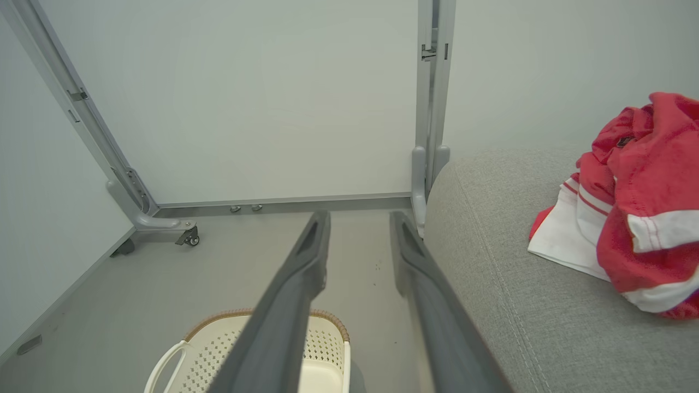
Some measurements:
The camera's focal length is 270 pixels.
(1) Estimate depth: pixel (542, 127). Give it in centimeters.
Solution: around 72.3 centimeters
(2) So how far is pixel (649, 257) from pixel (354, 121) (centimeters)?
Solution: around 65.7 centimeters
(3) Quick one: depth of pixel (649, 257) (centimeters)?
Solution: around 19.4 centimeters
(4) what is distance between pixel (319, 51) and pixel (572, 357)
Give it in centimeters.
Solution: around 72.0 centimeters
